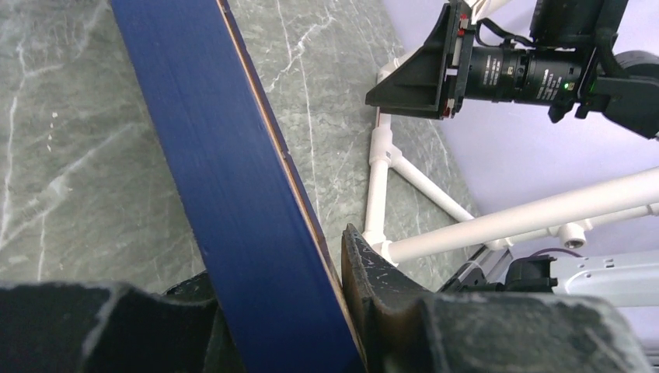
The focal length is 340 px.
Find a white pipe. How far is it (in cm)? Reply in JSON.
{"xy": [630, 192], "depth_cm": 25.4}
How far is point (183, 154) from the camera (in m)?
0.067
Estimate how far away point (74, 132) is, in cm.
25.9
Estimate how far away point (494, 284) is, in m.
0.554
